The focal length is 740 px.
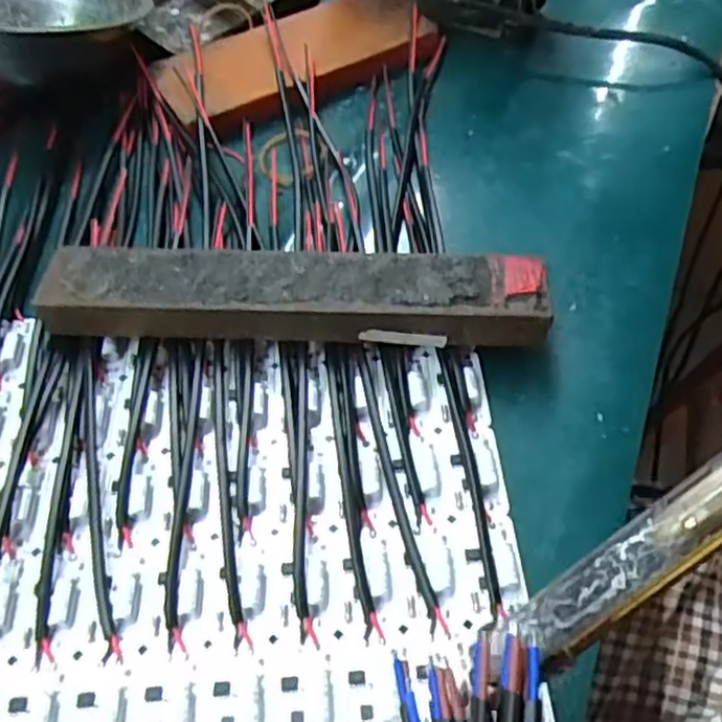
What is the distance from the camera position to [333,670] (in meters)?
0.218

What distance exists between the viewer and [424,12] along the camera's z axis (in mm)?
419

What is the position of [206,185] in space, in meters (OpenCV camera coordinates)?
(-0.072, -0.082, 0.345)

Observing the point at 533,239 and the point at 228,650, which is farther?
the point at 533,239

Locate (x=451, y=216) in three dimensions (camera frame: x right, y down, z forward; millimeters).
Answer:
(41, -66, 338)

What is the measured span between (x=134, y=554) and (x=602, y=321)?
0.636ft

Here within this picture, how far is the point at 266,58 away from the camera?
38.9 cm

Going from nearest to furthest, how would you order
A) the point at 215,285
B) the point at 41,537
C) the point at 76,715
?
1. the point at 76,715
2. the point at 41,537
3. the point at 215,285

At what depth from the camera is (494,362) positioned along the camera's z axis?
285 mm

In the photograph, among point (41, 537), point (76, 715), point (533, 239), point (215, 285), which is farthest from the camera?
point (533, 239)

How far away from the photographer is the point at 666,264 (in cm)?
31.4

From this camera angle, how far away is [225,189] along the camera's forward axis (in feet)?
1.121

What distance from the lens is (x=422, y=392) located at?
0.273 metres

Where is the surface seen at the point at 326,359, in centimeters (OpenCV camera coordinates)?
(-1.3, -0.1, 28.6)

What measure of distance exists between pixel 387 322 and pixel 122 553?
12.0cm

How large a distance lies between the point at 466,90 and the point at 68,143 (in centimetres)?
20.9

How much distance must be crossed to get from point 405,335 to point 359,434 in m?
0.041

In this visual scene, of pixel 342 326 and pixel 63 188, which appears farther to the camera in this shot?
pixel 63 188

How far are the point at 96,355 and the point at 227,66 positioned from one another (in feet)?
0.637

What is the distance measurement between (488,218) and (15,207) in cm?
21.5

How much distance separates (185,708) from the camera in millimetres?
213

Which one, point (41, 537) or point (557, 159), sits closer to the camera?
point (41, 537)

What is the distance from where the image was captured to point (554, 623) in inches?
6.89
